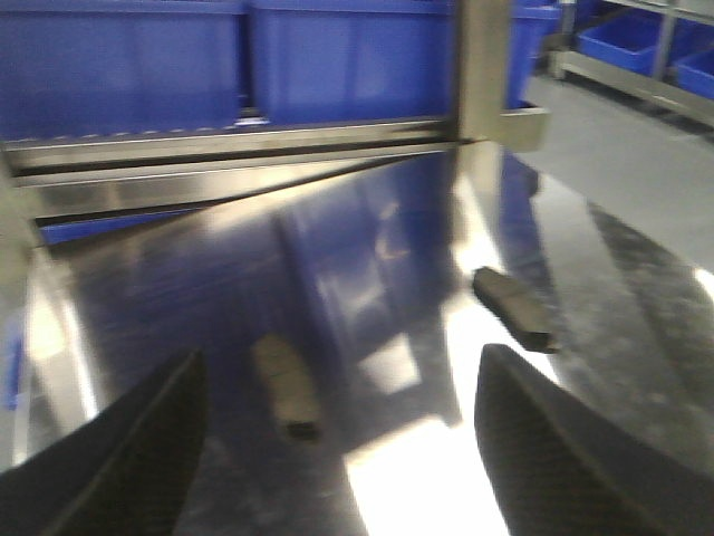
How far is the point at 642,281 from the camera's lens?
533 mm

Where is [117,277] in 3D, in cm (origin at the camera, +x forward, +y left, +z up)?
(58.9, 23.9, -3.5)

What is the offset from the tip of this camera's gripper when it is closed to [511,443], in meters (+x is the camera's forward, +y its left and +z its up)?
(-0.021, -0.030, -0.006)

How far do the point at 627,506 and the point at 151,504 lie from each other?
6.7cm

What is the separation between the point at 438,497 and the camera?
360 millimetres

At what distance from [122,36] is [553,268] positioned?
0.570 metres

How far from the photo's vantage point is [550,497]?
0.278 ft

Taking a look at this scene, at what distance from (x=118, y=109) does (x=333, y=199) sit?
0.308 m

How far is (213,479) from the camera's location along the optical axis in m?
0.381

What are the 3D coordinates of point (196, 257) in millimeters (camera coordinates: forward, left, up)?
(615, 163, -15)

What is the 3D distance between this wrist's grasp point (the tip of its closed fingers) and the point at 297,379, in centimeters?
34.0

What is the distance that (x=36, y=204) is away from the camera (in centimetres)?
62.2

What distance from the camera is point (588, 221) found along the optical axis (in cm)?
63.0

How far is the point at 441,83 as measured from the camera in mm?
852

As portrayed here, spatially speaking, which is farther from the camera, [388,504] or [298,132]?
[298,132]

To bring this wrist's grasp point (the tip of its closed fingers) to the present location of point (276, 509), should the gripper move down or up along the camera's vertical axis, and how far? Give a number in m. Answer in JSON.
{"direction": "down", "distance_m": 0.143}

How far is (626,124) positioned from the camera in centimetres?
267.8

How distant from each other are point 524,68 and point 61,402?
796 mm

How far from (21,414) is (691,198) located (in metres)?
2.347

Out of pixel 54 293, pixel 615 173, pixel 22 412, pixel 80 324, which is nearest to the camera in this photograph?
pixel 22 412

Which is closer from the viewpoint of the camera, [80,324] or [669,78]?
[80,324]

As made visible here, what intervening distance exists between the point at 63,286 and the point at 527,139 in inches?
28.14

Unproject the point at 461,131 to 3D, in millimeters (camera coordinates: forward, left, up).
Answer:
(812, -173, 166)

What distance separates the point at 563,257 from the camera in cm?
57.0

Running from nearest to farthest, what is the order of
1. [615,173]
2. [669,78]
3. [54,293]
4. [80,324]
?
[80,324], [54,293], [615,173], [669,78]

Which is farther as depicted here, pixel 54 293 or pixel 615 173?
pixel 615 173

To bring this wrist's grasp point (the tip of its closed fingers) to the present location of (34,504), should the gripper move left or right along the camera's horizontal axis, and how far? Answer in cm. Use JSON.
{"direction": "left", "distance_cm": 3.6}
